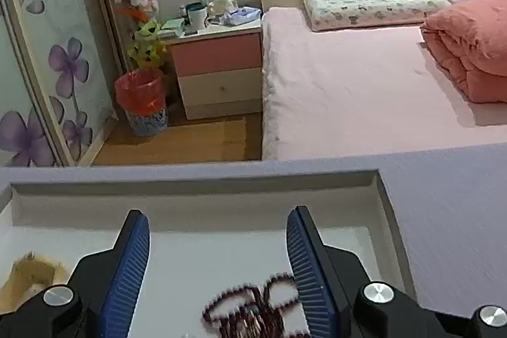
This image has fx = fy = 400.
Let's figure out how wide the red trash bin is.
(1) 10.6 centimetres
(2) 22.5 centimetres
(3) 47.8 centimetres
(2) 22.5 centimetres
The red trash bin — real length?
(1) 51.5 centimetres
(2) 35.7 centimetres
(2) 35.7 centimetres
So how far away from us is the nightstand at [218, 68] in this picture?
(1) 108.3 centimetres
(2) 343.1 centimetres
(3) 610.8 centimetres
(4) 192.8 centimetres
(4) 192.8 centimetres
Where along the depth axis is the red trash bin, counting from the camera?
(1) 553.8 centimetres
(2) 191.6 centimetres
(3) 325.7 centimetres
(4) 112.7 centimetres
(2) 191.6 centimetres
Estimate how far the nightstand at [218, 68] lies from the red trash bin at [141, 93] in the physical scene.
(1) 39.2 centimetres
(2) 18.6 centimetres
(1) 39.2 centimetres
